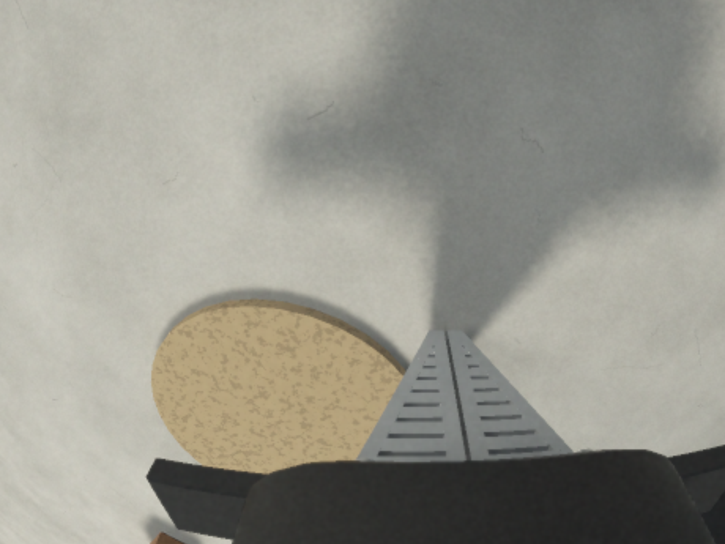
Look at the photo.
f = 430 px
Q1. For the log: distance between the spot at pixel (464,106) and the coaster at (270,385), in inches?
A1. About 3.8 inches.

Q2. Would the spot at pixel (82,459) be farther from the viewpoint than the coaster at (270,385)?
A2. Yes.

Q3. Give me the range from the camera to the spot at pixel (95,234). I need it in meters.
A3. I'd estimate 0.114 meters.

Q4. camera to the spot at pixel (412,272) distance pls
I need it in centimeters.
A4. Estimated at 11.0 centimeters.

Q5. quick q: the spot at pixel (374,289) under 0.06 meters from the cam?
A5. No.

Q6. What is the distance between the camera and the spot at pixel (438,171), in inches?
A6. It's about 3.8 inches away.

